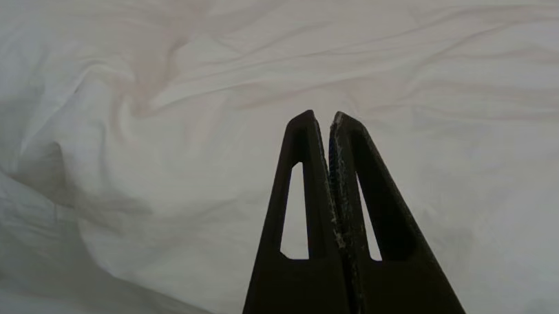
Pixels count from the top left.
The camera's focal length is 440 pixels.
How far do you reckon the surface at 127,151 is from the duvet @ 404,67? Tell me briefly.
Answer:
Roughly 0.298m in a straight line.
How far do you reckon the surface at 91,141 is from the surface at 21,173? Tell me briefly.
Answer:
Roughly 0.078m in a straight line.
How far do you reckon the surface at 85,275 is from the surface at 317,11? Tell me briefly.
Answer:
Roughly 0.426m in a straight line.
